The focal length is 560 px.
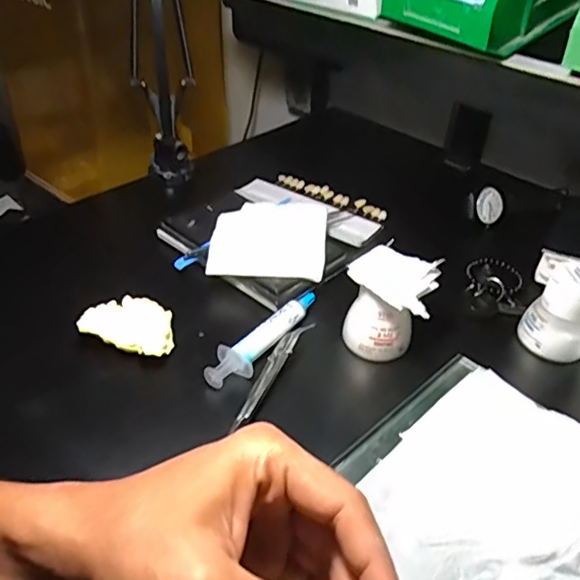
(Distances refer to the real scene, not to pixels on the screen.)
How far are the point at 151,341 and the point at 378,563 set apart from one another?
23.3 cm

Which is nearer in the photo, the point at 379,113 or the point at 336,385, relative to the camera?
the point at 336,385

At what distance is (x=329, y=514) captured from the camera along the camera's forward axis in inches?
8.38

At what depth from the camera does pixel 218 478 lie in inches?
8.60

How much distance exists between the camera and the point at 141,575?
0.19 meters

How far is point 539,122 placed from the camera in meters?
0.62

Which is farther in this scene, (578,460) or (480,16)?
(480,16)

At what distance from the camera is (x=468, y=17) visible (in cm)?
38.2

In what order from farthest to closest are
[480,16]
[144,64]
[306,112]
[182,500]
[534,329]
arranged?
[306,112] → [144,64] → [534,329] → [480,16] → [182,500]

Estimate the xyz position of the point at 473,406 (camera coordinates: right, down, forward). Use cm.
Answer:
(12.0, 7.6, 36.7)

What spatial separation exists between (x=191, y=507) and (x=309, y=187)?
43.4cm

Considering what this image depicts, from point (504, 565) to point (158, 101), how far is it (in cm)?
48.5

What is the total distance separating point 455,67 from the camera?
25.77 inches

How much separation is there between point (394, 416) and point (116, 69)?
599 mm

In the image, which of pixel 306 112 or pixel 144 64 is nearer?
pixel 144 64

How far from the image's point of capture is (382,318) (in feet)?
1.29

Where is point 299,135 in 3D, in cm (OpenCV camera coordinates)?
(1.2, -20.4, 73.7)

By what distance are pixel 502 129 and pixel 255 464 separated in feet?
1.85

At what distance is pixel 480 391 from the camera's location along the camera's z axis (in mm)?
375

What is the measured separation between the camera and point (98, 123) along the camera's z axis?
0.83m

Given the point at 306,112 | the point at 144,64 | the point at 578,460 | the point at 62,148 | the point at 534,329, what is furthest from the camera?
the point at 62,148

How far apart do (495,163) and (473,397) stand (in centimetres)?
38.9

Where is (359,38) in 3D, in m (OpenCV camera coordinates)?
(0.088, -0.322, 0.717)
